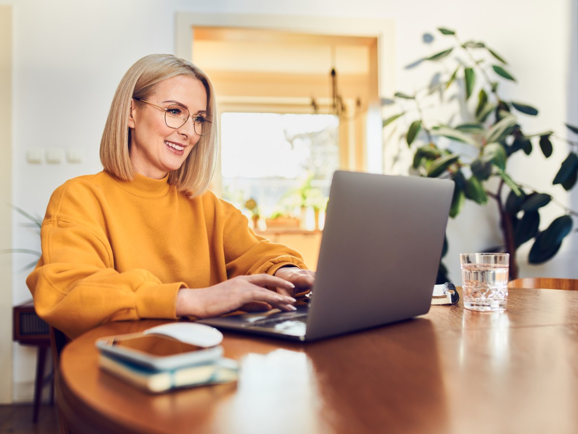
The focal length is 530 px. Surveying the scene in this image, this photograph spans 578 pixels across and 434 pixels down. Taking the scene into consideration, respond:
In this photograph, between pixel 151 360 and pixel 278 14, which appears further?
pixel 278 14

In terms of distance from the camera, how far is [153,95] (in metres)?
1.43

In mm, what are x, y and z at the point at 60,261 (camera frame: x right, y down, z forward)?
(-422, 81, 982)

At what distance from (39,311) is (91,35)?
273 cm

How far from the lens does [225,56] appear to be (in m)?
5.65

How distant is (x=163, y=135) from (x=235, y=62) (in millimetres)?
4696

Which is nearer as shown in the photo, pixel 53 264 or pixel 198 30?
pixel 53 264

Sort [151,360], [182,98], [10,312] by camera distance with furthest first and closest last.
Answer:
1. [10,312]
2. [182,98]
3. [151,360]

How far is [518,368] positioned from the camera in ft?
2.11

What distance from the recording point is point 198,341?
615 millimetres

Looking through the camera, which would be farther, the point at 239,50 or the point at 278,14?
the point at 239,50

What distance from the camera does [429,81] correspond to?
344cm

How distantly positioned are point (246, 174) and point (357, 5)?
3.31 m

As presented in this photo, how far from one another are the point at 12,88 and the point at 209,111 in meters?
2.15

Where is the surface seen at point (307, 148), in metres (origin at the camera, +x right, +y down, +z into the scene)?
(0.23, -0.85, 6.64)

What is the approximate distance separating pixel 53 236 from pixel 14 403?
8.56 ft

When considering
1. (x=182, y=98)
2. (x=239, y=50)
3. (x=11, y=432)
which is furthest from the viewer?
(x=239, y=50)

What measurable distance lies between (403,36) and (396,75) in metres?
0.26

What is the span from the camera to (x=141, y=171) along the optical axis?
1.47 meters

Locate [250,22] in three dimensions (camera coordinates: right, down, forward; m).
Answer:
(-0.24, -1.21, 3.30)

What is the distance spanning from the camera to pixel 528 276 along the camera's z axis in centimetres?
338

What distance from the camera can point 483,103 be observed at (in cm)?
332

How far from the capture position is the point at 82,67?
3201mm
